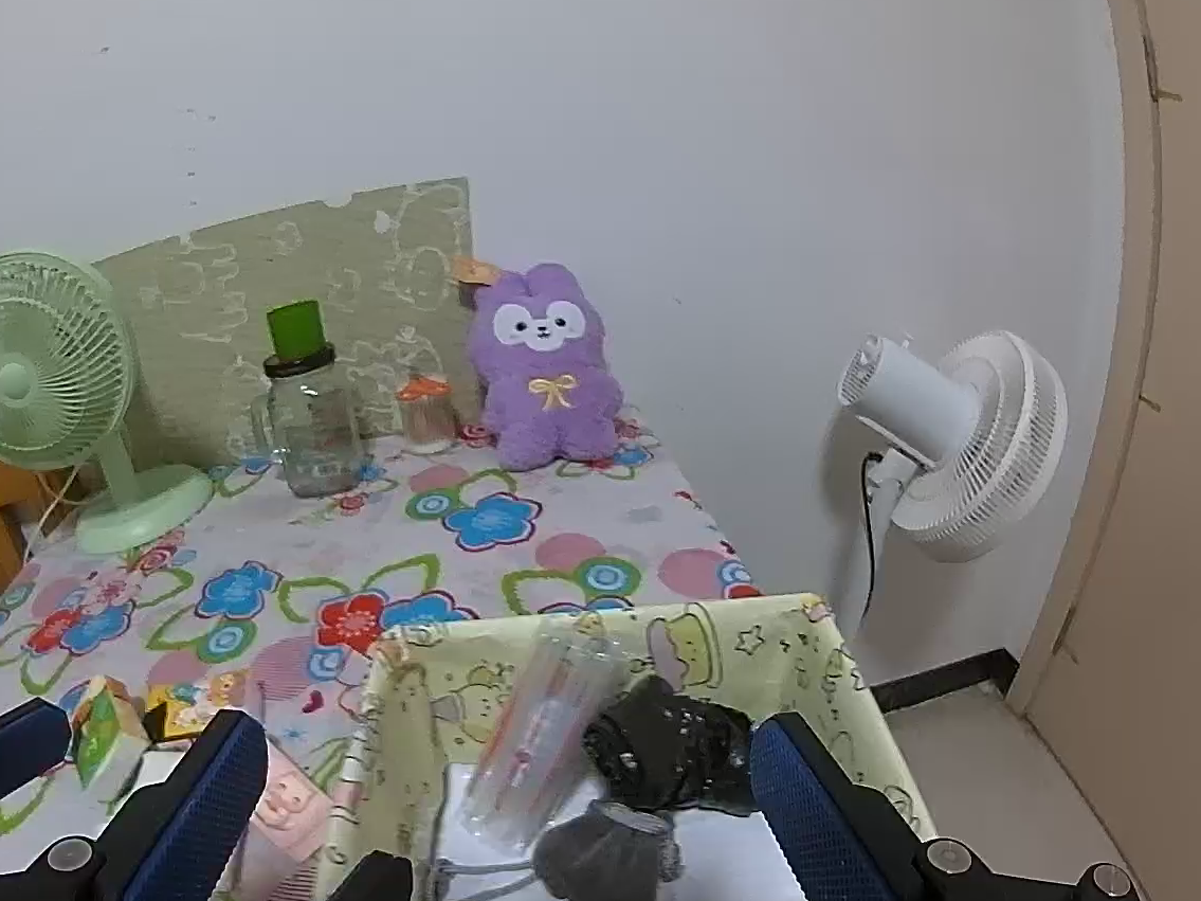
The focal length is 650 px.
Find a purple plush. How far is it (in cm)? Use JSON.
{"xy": [539, 338], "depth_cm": 60.1}
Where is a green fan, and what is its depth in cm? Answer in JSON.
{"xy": [33, 338], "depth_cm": 42.4}
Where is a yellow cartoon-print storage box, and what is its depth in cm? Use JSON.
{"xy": [438, 686], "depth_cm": 28.6}
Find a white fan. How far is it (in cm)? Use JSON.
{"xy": [974, 429], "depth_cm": 57.0}
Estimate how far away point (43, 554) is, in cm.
60.0
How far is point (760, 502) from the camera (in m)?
0.83
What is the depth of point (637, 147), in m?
0.60
